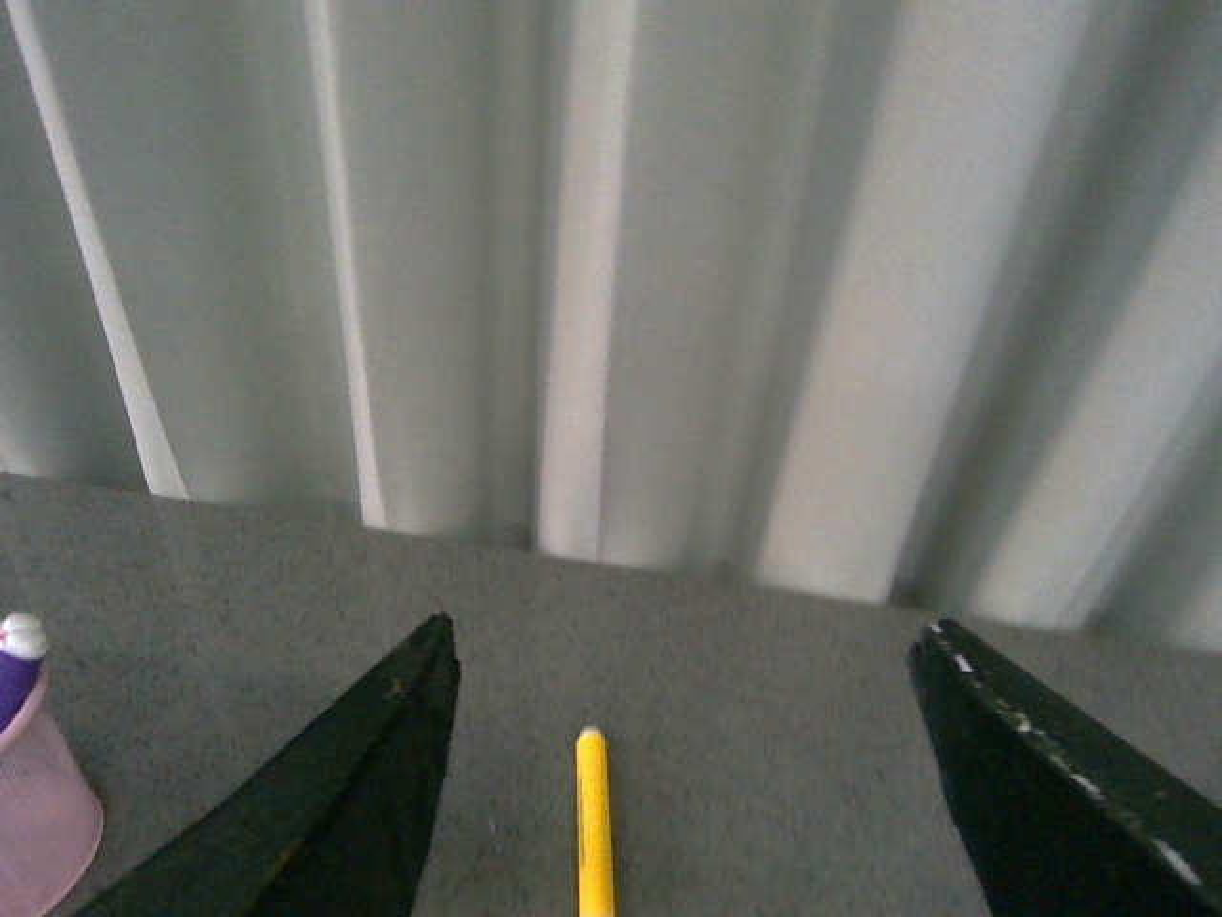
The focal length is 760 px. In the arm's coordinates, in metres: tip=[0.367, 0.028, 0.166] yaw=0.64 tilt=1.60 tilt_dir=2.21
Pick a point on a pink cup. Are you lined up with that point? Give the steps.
Pink cup: pixel (48, 803)
Going straight down, the gripper lands: below the image
Gap right in the image ≈ -0.215 m
Gap up in the image ≈ 0.116 m
Image right, in the arm's axes = (cos(yaw), sin(yaw)) = (cos(0.64), sin(0.64)) = (0.802, 0.597)
Image up, in the arm's axes = (-sin(yaw), cos(yaw)) = (-0.597, 0.802)
Move = gap right × image right + gap up × image up = -0.215 × (0.802, 0.597) + 0.116 × (-0.597, 0.802) = (-0.242, -0.035) m
Goal = tip + move = (0.367, 0.028) + (-0.242, -0.035) = (0.125, -0.007) m
Distance to move = √((-0.242)² + (-0.035)²) = 0.245 m
Lined up (within 0.02 m)? 0.245 ≥ 0.02, so no
